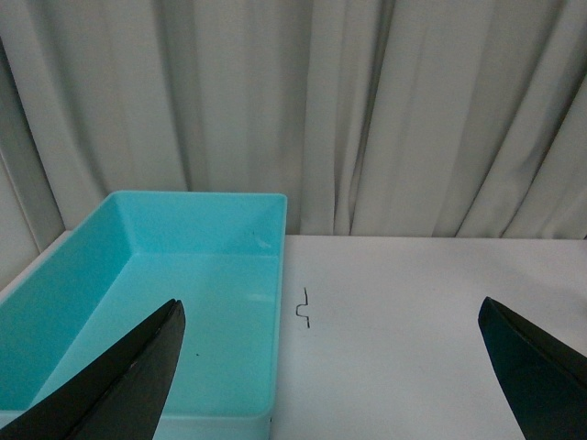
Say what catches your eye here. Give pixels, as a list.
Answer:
- rectangular turquoise plastic bin [276, 276]

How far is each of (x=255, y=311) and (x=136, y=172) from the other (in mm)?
268

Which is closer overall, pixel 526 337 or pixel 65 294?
pixel 526 337

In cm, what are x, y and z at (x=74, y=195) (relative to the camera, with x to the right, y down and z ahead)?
(-33.8, -4.6, 56.2)

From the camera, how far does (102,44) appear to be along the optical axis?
1.473 ft

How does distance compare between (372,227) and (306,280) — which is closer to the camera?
(306,280)

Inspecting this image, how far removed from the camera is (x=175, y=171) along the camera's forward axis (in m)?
0.529

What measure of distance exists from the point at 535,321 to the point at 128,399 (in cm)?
51.9

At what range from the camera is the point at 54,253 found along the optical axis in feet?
1.252

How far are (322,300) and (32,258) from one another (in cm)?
43.4

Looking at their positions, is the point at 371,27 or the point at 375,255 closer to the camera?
the point at 371,27

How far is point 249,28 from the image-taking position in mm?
435

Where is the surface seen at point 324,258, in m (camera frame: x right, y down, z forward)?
(0.047, 0.050, 0.556)

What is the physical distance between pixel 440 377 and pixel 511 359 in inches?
13.41

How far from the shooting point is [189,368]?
0.381 meters

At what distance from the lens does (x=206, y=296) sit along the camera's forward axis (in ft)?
1.559

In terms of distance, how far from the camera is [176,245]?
1.792 ft

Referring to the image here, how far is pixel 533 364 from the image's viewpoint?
0.080 metres
